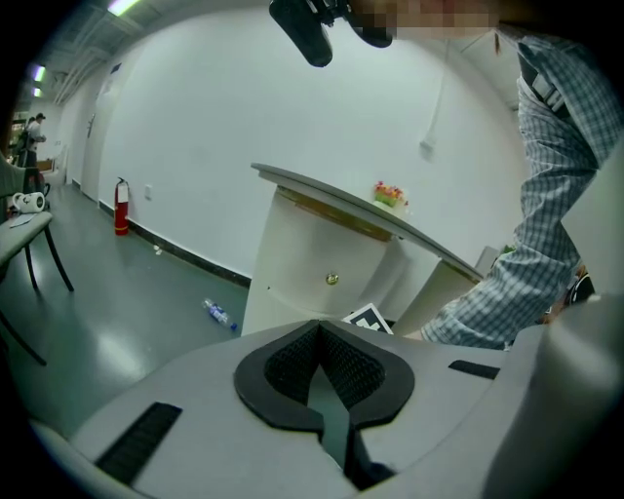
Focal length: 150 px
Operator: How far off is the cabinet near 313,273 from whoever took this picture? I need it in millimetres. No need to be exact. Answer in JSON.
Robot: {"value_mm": 314}
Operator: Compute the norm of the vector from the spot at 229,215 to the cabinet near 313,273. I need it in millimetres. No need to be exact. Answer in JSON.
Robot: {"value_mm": 723}
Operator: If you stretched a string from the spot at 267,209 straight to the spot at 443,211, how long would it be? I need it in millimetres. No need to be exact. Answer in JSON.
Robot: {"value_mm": 1089}
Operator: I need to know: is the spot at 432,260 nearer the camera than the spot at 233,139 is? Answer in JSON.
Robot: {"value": false}
